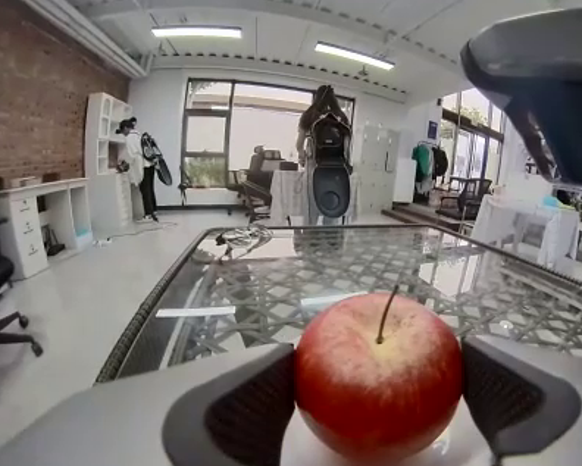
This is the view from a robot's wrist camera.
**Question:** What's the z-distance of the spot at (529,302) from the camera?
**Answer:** Somewhere near 0.16 metres.

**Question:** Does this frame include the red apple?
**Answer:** Yes.

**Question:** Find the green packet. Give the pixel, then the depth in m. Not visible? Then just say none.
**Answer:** none

